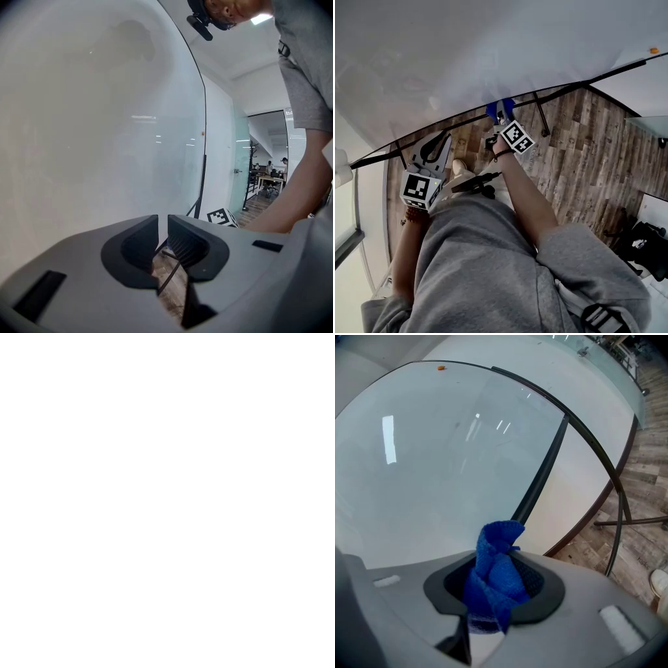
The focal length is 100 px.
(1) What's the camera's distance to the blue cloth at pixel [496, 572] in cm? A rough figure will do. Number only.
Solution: 7
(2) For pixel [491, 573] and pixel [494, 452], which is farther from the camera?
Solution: pixel [494, 452]
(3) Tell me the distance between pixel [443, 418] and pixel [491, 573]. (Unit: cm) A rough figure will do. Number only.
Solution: 23
